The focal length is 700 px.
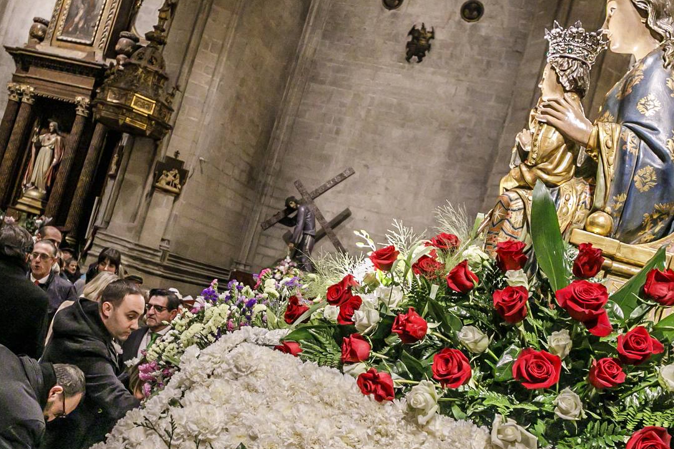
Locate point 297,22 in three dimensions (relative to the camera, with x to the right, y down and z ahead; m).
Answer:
(-0.72, -3.57, 12.51)

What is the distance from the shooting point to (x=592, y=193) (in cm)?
268

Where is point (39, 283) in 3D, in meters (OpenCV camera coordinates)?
(-2.16, 0.43, 4.90)

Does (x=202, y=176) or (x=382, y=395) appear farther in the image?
(x=202, y=176)

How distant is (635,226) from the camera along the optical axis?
8.23 ft

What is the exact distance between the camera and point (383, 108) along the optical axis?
12.1m

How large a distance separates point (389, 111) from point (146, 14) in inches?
186

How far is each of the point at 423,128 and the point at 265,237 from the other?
3.26m

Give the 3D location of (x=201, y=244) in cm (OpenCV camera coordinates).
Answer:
(-220, 32, 1108)

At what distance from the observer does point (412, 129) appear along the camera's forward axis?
11948mm

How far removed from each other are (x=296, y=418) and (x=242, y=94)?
10142 mm

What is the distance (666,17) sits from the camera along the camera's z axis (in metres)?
2.76

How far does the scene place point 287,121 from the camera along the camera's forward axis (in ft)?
41.0

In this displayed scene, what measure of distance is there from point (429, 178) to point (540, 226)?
388 inches

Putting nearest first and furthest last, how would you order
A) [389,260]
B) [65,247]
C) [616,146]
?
[389,260] → [616,146] → [65,247]

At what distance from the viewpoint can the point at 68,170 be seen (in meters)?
11.5

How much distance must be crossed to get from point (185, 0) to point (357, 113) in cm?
344

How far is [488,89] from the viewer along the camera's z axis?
38.5ft

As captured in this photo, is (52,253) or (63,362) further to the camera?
(52,253)

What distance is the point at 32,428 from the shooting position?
7.33 ft

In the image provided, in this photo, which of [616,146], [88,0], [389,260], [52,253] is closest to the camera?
[389,260]

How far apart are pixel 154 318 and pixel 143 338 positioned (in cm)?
30

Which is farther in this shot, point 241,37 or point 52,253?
point 241,37
